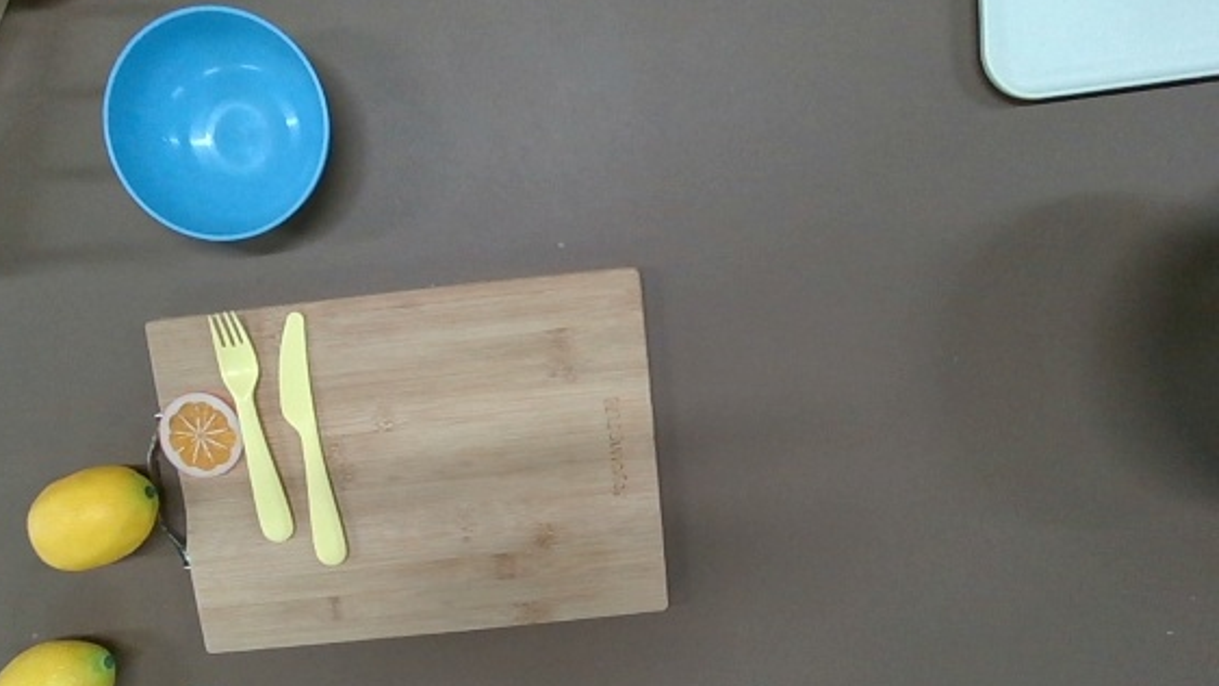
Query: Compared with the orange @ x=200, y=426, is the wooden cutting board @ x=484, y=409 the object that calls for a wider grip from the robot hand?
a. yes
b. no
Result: a
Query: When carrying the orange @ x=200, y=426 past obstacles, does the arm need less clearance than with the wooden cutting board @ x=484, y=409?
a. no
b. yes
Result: b
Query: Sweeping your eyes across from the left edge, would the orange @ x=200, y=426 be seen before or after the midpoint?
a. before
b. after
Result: a
